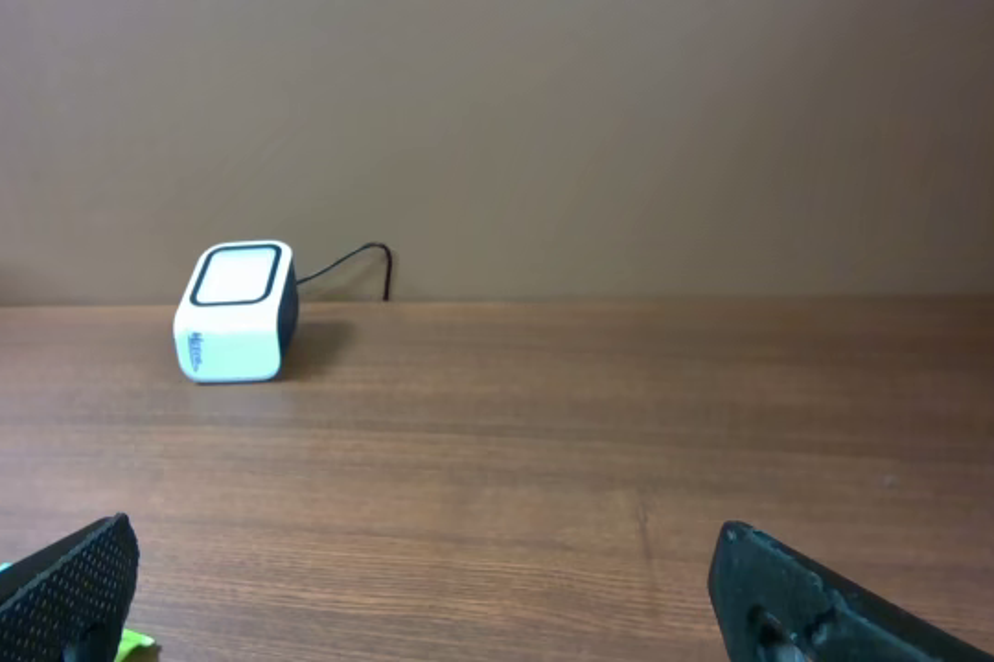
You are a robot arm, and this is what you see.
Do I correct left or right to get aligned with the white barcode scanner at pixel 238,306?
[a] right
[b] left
[b] left

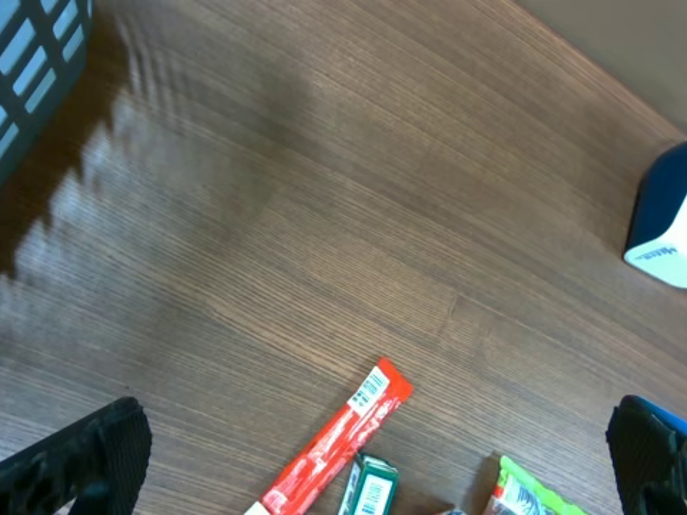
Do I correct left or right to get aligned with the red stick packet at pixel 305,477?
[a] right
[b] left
[b] left

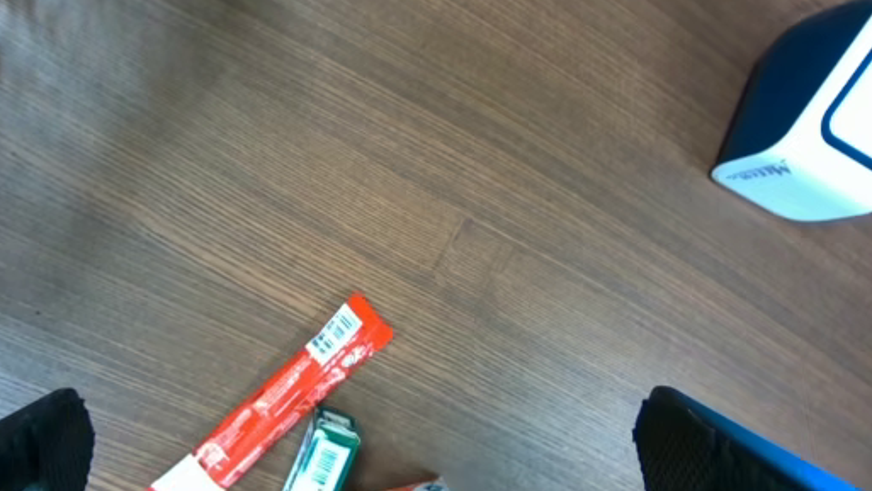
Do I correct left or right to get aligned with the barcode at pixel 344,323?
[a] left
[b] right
[a] left

